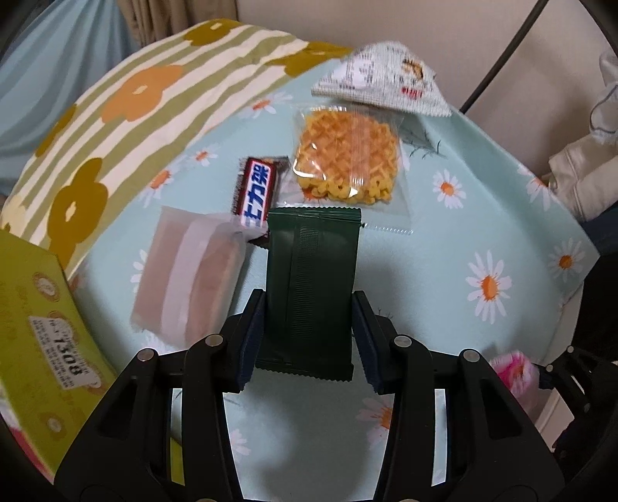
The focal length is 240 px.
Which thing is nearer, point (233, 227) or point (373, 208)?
point (233, 227)

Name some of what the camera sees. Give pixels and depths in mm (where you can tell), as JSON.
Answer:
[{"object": "dark green packet", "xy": [313, 285], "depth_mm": 114}, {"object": "pale pink wrapped cake", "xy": [189, 270], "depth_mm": 122}, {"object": "black cable", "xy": [506, 56]}, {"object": "yellow-green box", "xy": [34, 331]}, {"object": "daisy tablecloth", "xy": [482, 239], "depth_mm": 177}, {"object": "white snack bag", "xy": [382, 80], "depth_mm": 158}]

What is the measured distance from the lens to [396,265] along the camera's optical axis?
0.166 metres

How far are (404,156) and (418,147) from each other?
0.024 metres

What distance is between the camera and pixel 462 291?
0.160 meters

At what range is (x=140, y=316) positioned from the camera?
118mm

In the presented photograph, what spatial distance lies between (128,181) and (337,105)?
0.455 meters

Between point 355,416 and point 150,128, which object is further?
point 150,128

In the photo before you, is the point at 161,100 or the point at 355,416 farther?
the point at 161,100

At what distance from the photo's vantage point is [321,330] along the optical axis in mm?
109

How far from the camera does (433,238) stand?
6.89 inches

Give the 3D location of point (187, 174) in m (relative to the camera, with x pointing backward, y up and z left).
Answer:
(-0.187, 0.056, 0.108)

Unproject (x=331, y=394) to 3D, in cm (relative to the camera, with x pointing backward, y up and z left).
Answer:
(-13.3, -10.5, -1.5)

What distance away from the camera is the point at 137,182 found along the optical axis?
1.262 feet

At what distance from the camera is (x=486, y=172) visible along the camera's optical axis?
0.600 feet

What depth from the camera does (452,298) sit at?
159 mm

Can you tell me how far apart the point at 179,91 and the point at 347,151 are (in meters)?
0.593

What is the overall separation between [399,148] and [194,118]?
1.523ft
